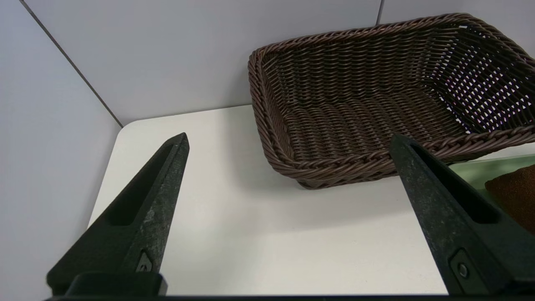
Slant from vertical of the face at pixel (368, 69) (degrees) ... 7
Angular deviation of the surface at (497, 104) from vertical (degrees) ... 12
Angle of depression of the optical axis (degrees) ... 53
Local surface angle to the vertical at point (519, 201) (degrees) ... 10
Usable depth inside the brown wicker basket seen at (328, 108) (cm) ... 9.4
